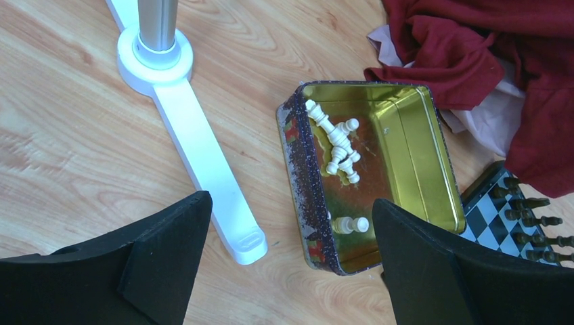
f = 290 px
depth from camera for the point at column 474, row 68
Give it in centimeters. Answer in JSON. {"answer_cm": 32.7}
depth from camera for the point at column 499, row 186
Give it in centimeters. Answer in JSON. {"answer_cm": 40.3}
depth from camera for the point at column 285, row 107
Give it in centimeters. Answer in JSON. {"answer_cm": 27.9}
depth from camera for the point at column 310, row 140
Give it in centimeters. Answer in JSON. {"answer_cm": 24.6}
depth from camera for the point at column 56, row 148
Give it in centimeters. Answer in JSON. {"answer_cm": 21.5}
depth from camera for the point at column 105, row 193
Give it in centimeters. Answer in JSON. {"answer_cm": 22.2}
